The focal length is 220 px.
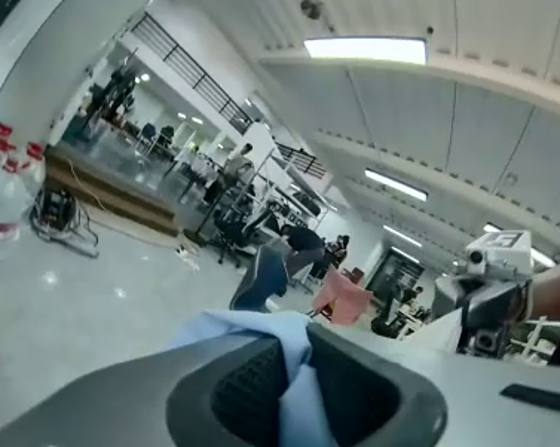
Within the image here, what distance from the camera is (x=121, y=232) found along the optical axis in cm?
196.8

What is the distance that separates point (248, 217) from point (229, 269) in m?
1.051

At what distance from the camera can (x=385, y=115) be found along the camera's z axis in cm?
258.4

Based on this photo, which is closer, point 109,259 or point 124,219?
point 109,259

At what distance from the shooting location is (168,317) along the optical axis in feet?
4.618

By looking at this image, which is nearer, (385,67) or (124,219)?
(385,67)

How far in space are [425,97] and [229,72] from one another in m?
6.299

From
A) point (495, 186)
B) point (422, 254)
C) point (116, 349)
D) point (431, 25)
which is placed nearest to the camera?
point (116, 349)

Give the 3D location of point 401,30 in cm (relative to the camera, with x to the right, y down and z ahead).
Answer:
(101.7, -166.1, 137.9)

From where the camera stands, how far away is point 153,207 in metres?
2.721

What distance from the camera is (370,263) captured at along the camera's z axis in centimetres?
485.9

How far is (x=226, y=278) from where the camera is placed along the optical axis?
2643 millimetres

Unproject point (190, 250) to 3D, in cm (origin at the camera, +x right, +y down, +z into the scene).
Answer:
(-113.3, 34.2, 275.5)

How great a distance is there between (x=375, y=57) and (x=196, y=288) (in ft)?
8.452

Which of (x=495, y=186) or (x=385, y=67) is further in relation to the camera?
(x=495, y=186)

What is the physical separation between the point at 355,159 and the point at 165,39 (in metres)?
6.428

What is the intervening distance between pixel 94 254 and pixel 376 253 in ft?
16.465

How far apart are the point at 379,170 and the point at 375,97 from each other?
169.5cm

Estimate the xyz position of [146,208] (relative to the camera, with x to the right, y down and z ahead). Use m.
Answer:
(-1.696, -0.180, 2.630)

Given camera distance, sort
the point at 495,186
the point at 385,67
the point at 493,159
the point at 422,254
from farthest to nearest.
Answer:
the point at 422,254, the point at 495,186, the point at 493,159, the point at 385,67

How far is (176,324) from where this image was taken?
1391mm

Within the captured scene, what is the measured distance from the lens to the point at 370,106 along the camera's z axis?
2.615 metres

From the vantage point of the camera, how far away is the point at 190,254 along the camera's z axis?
8.635 ft
